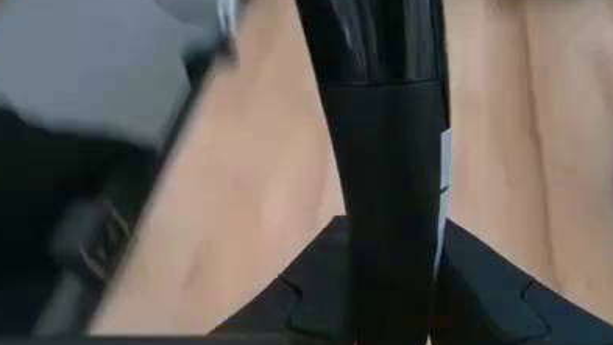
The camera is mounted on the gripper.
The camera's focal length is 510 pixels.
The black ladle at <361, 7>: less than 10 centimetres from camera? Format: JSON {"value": true}
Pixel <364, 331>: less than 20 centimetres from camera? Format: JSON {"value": true}
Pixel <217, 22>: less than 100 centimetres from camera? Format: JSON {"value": true}
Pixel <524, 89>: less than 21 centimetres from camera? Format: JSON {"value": false}
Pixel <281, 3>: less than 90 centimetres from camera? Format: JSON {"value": true}
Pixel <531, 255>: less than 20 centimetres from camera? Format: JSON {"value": false}
